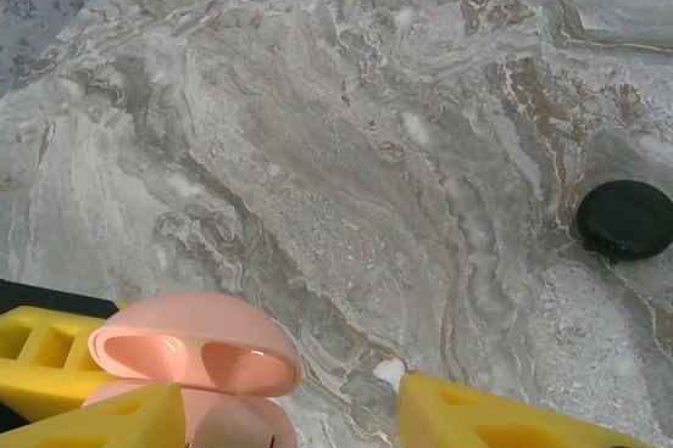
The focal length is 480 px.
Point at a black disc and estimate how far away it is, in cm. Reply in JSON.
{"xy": [624, 217], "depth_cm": 27.2}
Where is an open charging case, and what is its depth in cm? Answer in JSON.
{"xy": [198, 360], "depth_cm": 10.3}
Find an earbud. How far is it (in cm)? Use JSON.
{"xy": [228, 440], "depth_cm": 9.8}
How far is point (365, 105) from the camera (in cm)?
38.1
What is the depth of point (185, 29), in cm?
48.8
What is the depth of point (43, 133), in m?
0.497
